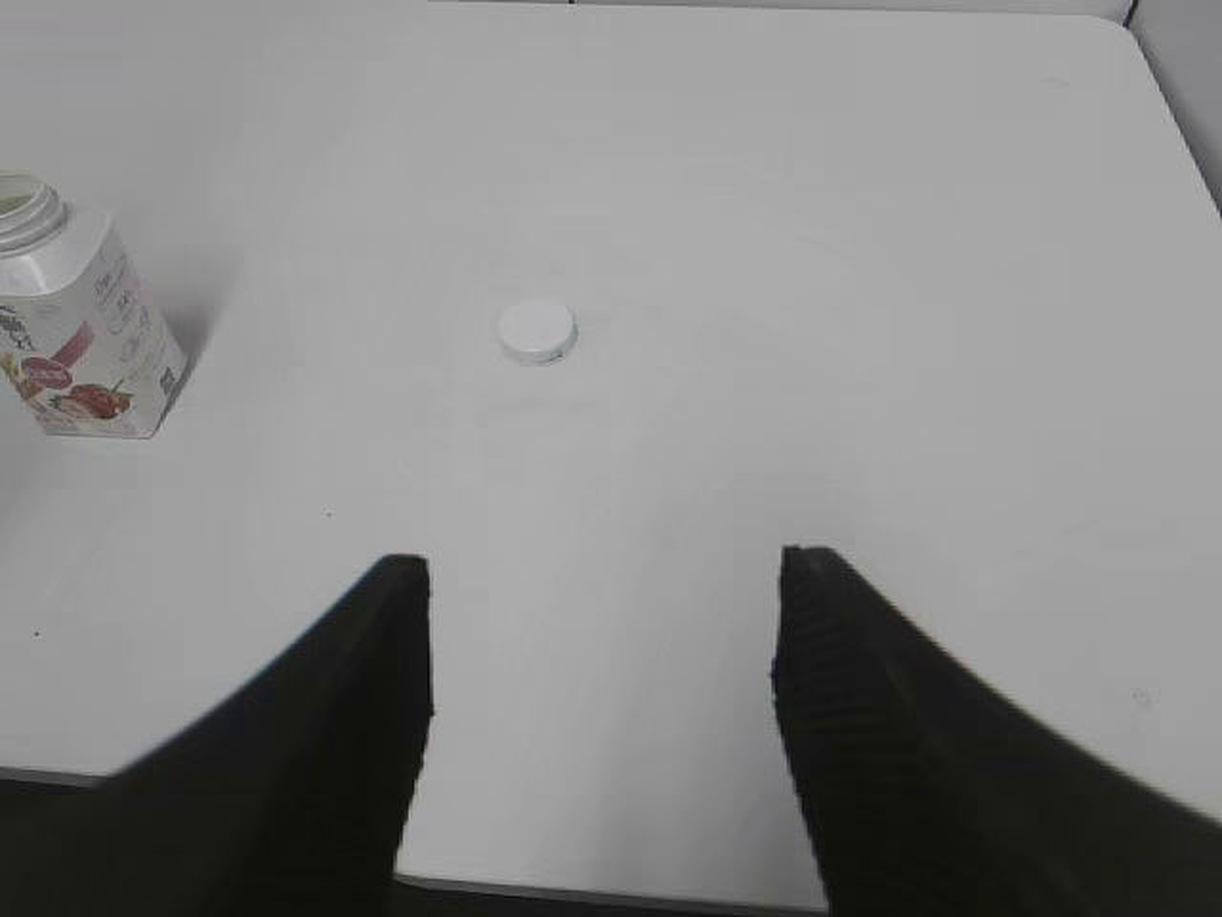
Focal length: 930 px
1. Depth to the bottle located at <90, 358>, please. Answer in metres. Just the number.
0.393
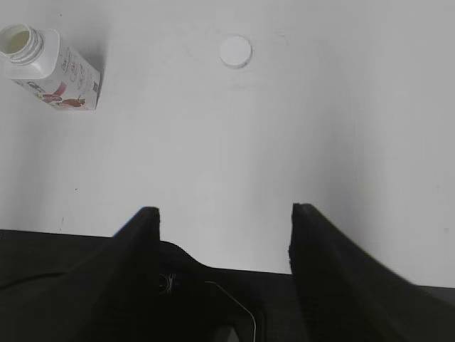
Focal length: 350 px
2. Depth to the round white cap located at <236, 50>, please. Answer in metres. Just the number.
0.434
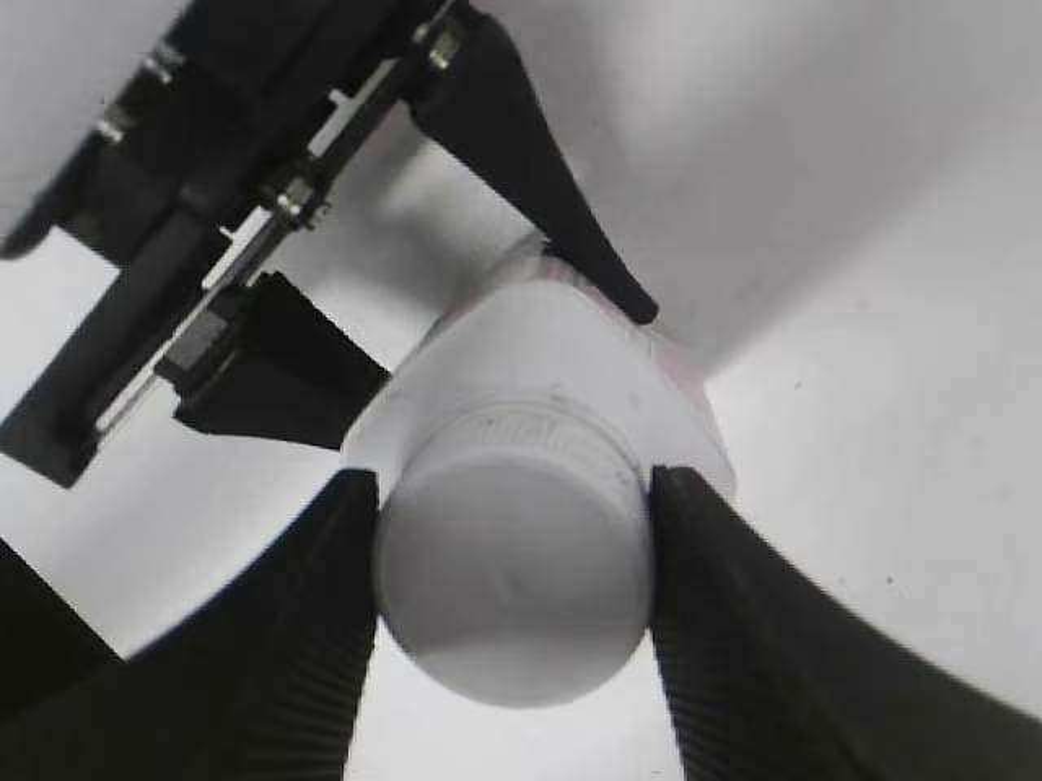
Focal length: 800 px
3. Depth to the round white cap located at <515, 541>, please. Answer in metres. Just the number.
0.107
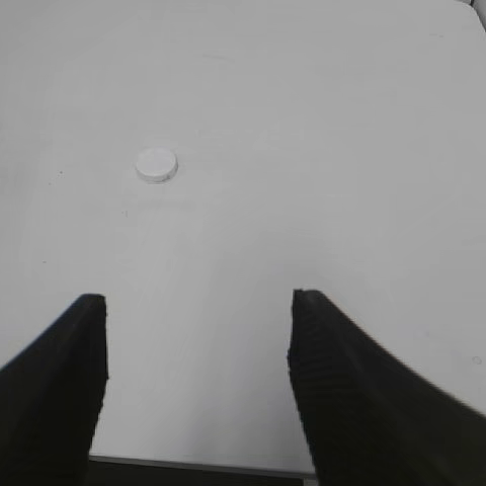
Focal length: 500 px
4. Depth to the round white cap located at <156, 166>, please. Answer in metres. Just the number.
0.476
